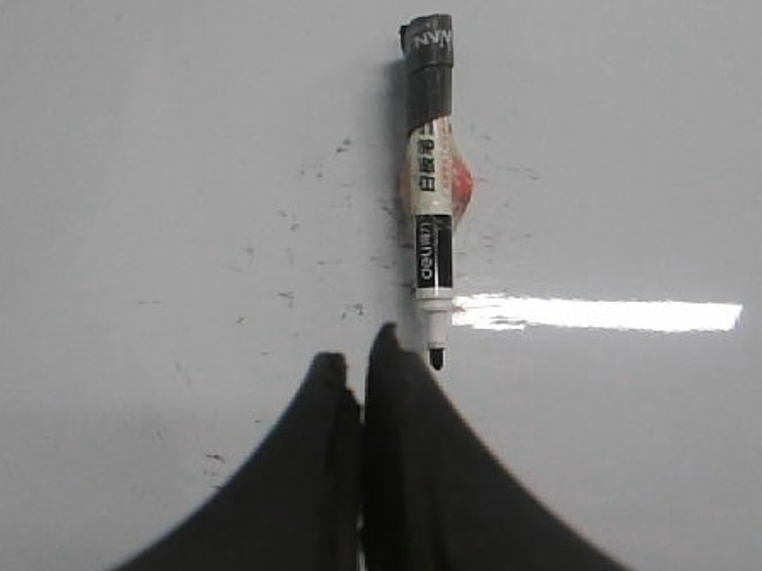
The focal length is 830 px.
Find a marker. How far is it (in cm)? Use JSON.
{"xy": [428, 36], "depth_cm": 32.6}
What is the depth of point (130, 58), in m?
0.357
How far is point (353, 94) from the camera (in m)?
0.353
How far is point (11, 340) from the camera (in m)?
0.339
